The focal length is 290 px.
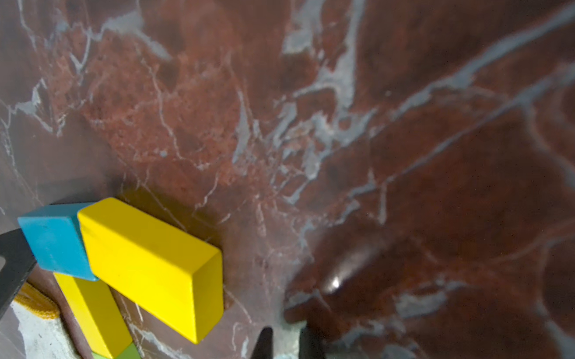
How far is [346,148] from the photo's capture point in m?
0.07

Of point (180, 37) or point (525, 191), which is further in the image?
point (180, 37)

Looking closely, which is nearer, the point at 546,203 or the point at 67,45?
the point at 546,203

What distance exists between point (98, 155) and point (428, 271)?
0.13m

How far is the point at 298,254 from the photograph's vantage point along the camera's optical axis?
0.09 meters

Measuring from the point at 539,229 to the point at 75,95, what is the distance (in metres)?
0.15

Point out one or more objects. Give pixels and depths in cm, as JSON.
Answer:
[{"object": "yellow block", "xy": [148, 266], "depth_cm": 10.1}]

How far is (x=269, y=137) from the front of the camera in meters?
0.08

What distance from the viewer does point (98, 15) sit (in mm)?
93

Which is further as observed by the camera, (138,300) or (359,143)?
(138,300)

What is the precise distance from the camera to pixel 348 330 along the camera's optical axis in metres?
0.09

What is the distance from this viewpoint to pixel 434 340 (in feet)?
0.25

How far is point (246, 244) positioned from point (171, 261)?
0.03m

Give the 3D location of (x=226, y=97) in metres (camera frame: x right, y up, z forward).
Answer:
(-0.017, 0.021, 0.080)

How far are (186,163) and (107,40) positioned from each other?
0.04 meters

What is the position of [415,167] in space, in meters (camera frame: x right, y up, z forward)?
(0.027, 0.002, 0.063)

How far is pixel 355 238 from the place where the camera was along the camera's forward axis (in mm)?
76

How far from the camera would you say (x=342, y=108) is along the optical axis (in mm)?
66
